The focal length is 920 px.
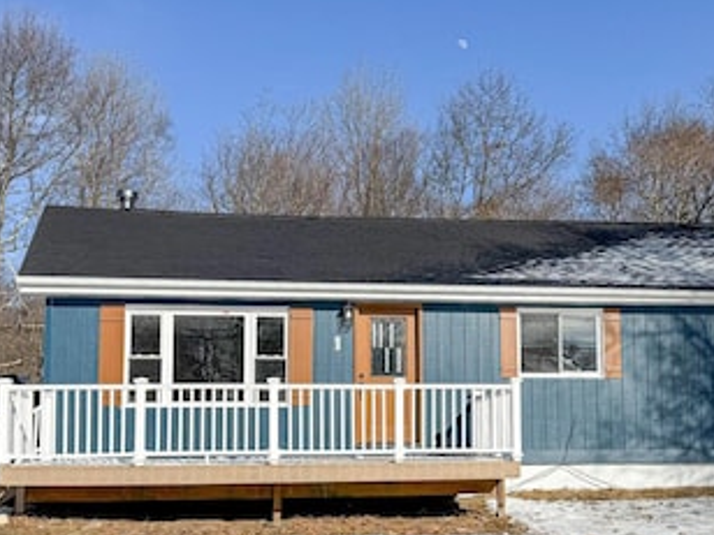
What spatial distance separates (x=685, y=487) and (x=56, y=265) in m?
8.57

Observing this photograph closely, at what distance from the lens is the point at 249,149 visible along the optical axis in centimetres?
3076

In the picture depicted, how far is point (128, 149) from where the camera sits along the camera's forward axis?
28.9 m

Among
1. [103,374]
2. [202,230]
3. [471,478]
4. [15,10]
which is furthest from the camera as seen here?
[15,10]

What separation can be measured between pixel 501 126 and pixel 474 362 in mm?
19529

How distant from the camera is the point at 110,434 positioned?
34.4 ft

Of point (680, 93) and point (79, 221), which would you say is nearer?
point (79, 221)

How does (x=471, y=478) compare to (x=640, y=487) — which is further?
(x=640, y=487)

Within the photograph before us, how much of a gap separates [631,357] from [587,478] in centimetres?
173

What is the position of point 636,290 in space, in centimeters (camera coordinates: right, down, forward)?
(372, 31, 1205)

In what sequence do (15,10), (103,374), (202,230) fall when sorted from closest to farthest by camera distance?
(103,374) → (202,230) → (15,10)

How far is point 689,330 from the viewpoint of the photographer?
12274 millimetres

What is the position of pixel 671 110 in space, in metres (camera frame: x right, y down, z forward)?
(10.89, -5.43, 31.79)

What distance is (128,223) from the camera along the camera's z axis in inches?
542

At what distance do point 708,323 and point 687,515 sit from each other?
126 inches

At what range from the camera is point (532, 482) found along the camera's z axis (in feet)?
38.9

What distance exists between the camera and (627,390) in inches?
476

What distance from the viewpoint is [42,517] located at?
1016cm

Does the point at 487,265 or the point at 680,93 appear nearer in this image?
the point at 487,265

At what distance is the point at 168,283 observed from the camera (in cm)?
1132

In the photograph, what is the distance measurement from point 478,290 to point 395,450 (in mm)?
2837

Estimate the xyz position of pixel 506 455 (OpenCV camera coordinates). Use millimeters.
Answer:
(1653, 2073, 9955)

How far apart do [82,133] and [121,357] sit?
57.4ft
